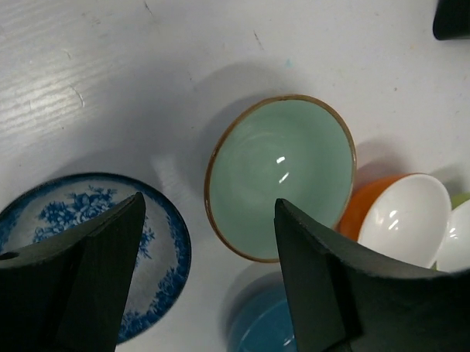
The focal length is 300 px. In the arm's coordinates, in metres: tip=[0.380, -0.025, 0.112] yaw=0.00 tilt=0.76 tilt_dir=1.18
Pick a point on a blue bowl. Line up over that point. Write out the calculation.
Blue bowl: at (265, 329)
Where the gripper would land: (171, 168)
Error right in the picture ≈ 0.071 m
Error up in the picture ≈ -0.138 m
Picture right, in the arm's axes = (cos(yaw), sin(yaw)) = (cos(0.00), sin(0.00)) = (1.000, 0.000)
Picture up, in the arm's axes = (-sin(yaw), cos(yaw)) = (0.000, 1.000)
Move = error right × picture right + error up × picture up = 0.071 × (1.000, 0.000) + (-0.138) × (0.000, 1.000) = (0.071, -0.138) m
New position = tip + move = (0.380, -0.025) + (0.071, -0.138) = (0.451, -0.163) m
Length of the move = √(0.071² + (-0.138)²) = 0.155 m
Lined up before moving (within 0.02 m)? 0.155 ≥ 0.02, so no
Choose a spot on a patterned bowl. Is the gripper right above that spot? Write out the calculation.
Patterned bowl: at (77, 210)
Where the gripper would land: (171, 168)
Error right in the picture ≈ -0.068 m
Error up in the picture ≈ -0.020 m
Picture right, in the arm's axes = (cos(yaw), sin(yaw)) = (cos(0.00), sin(0.00)) = (1.000, 0.000)
Picture up, in the arm's axes = (-sin(yaw), cos(yaw)) = (0.000, 1.000)
Move = error right × picture right + error up × picture up = -0.068 × (1.000, 0.000) + (-0.020) × (0.000, 1.000) = (-0.068, -0.020) m
New position = tip + move = (0.380, -0.025) + (-0.068, -0.020) = (0.312, -0.045) m
Length of the move = √((-0.068)² + (-0.020)²) = 0.071 m
Lined up (within 0.02 m)? 0.071 ≥ 0.02, so no
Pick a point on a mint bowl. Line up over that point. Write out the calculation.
Mint bowl: at (280, 175)
Where the gripper would land: (171, 168)
Error right in the picture ≈ 0.090 m
Error up in the picture ≈ -0.008 m
Picture right, in the arm's axes = (cos(yaw), sin(yaw)) = (cos(0.00), sin(0.00)) = (1.000, 0.000)
Picture up, in the arm's axes = (-sin(yaw), cos(yaw)) = (0.000, 1.000)
Move = error right × picture right + error up × picture up = 0.090 × (1.000, 0.000) + (-0.008) × (0.000, 1.000) = (0.090, -0.008) m
New position = tip + move = (0.380, -0.025) + (0.090, -0.008) = (0.470, -0.033) m
Length of the move = √(0.090² + (-0.008)²) = 0.090 m
Lined up before moving (within 0.02 m)? 0.090 ≥ 0.02, so no
